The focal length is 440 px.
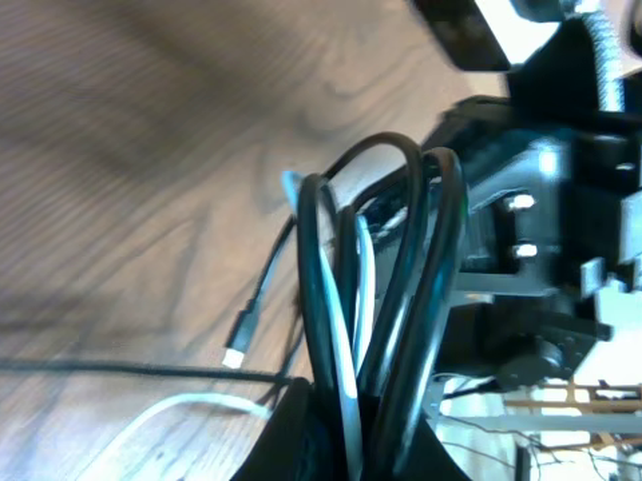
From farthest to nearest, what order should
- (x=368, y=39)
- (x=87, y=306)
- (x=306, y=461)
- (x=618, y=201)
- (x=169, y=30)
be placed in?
1. (x=368, y=39)
2. (x=169, y=30)
3. (x=87, y=306)
4. (x=618, y=201)
5. (x=306, y=461)

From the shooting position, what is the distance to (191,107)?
1.053 feet

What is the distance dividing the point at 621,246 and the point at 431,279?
0.362 feet

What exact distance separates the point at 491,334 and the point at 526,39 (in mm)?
237

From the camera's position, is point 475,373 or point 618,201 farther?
point 475,373

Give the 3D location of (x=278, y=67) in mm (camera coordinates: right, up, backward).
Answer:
(-39, 160, -404)

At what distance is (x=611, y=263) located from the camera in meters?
0.150

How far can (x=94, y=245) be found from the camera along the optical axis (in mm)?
247

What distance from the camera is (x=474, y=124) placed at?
0.166 m

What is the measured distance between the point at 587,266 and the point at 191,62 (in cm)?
30.1

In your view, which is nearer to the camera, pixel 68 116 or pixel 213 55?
pixel 68 116

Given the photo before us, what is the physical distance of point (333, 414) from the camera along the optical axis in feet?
0.233

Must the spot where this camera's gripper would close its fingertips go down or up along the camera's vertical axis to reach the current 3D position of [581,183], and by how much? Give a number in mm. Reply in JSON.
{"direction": "up", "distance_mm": 54}

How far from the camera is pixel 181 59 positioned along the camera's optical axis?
0.325 metres

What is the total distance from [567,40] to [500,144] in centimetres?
4.7

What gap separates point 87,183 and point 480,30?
220 mm

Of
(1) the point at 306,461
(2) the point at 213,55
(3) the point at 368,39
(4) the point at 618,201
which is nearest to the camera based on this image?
(1) the point at 306,461

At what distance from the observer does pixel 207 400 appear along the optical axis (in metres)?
0.271

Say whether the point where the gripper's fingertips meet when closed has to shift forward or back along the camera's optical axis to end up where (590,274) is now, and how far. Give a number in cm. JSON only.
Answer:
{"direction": "forward", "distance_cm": 6.0}

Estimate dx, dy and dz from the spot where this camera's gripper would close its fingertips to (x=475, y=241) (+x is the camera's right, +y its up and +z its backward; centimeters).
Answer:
(5.7, 3.4, -7.1)

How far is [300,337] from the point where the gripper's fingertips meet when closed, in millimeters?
246

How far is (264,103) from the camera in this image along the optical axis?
0.378 m

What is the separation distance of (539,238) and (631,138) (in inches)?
1.73

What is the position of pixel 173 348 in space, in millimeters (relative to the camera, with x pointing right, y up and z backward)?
(-88, -65, -264)

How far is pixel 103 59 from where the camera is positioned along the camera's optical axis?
28.0 centimetres

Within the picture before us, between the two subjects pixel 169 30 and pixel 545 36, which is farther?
pixel 169 30

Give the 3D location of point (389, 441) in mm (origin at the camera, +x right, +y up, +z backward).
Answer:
(10, -29, -62)
